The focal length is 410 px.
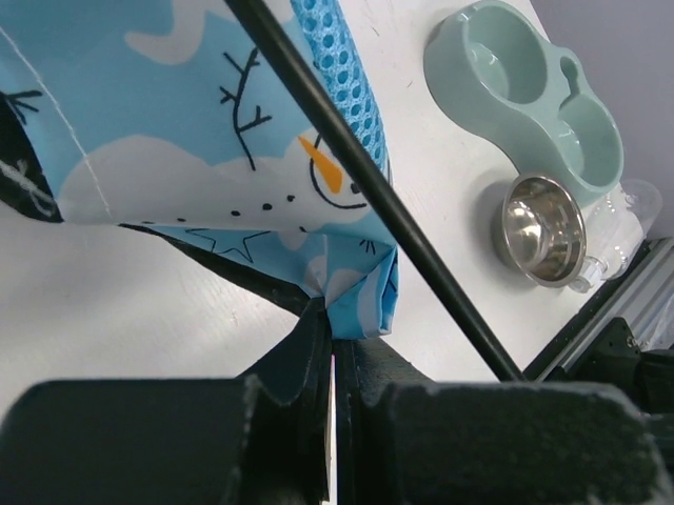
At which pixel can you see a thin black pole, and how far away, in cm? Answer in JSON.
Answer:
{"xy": [371, 187], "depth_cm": 7.9}

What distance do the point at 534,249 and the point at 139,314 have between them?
0.436 meters

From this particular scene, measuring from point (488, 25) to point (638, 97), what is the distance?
28.0cm

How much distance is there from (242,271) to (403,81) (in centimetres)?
39.6

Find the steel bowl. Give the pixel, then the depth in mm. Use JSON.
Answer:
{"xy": [542, 229], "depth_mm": 507}

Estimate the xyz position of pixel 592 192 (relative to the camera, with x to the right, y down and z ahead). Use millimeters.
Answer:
(309, -82, 500)

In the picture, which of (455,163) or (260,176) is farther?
(455,163)

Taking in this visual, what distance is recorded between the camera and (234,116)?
0.090 m

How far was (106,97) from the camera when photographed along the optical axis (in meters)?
0.087

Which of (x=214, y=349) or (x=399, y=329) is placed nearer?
(x=214, y=349)

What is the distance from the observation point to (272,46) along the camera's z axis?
2.68 inches

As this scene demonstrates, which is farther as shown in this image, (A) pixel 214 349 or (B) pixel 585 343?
(B) pixel 585 343

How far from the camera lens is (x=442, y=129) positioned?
1.557ft

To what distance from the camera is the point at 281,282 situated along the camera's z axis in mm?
131

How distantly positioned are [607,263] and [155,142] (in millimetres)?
536

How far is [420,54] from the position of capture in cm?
47.8

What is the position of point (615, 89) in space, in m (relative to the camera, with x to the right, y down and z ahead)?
(0.411, -0.252, 0.607)

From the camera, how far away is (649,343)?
0.590 metres

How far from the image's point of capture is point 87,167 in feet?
0.316
